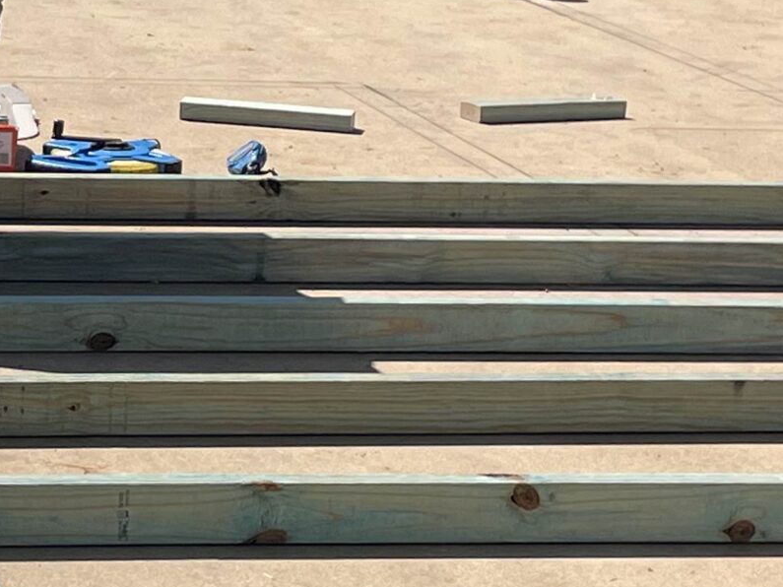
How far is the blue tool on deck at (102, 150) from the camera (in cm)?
553.9
